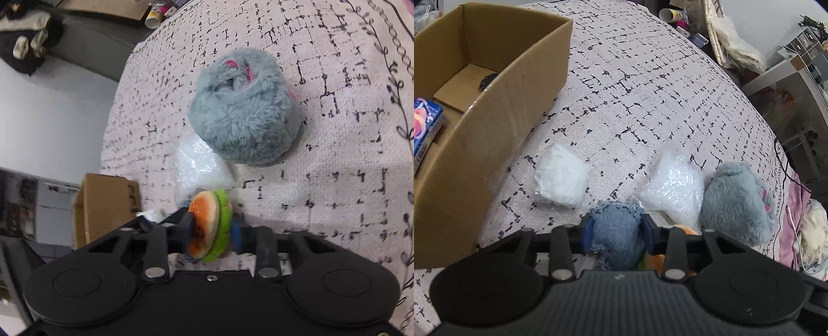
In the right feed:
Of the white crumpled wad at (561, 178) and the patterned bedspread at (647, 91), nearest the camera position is the white crumpled wad.
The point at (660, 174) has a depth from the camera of 7.2 in.
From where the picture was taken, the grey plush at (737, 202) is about 6.1 in away.
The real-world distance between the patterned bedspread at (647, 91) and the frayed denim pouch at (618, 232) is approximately 7.8 in.
